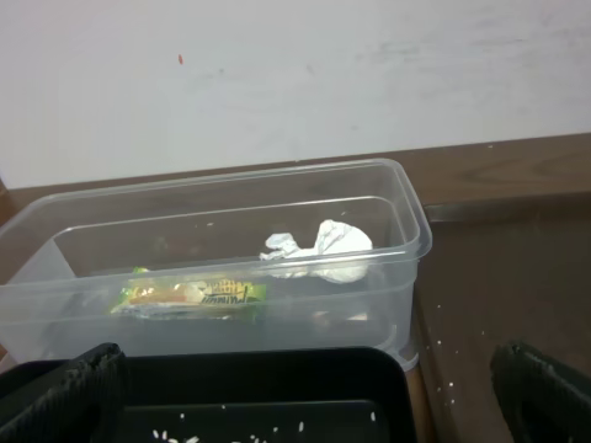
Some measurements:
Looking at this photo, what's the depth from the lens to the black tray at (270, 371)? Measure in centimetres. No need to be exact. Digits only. 26
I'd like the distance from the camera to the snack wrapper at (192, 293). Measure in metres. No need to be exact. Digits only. 0.24
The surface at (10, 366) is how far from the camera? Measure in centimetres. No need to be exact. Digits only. 32
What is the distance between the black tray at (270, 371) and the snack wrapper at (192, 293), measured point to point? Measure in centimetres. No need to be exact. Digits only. 7
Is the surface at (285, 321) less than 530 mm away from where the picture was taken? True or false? True
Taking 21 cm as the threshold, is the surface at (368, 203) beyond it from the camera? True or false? True
